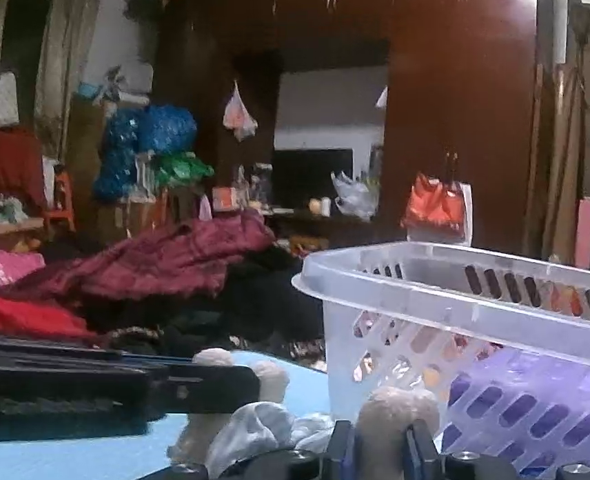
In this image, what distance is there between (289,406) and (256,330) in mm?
902

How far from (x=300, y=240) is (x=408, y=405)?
278.6cm

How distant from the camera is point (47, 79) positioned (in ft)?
10.854

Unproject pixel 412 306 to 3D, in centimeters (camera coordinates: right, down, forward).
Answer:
(5.2, 3.0, 22.5)

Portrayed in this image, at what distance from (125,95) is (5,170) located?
107.7 centimetres

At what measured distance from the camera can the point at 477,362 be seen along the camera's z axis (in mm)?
216

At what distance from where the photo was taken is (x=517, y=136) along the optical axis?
223.1 centimetres

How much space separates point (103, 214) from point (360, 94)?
6.021ft

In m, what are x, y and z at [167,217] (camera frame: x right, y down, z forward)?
(-0.776, -0.148, 3.080)

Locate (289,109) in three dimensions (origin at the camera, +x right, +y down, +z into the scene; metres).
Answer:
(-0.058, -0.907, 3.506)

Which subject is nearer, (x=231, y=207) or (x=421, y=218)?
(x=421, y=218)

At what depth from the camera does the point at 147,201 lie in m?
3.038

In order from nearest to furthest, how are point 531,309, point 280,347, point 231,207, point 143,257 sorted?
point 531,309, point 280,347, point 143,257, point 231,207

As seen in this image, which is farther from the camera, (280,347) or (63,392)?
(280,347)

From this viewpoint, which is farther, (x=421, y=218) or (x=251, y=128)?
(x=251, y=128)

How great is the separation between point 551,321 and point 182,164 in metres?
3.100

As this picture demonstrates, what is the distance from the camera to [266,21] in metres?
3.017

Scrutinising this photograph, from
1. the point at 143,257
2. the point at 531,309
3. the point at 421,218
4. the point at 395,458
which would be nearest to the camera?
the point at 395,458

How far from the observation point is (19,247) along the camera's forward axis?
8.336ft

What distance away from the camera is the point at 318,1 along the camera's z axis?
9.181 ft

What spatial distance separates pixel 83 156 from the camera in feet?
11.247

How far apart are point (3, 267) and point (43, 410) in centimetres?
185.0

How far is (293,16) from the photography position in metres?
2.902
